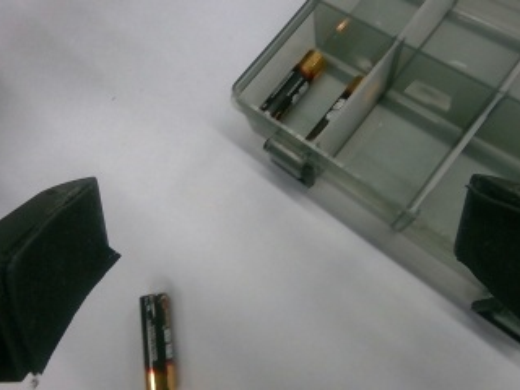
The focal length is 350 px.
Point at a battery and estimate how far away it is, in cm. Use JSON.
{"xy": [158, 342], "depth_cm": 17.1}
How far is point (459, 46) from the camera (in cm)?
19.3
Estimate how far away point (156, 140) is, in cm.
21.5
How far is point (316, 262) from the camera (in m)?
0.178
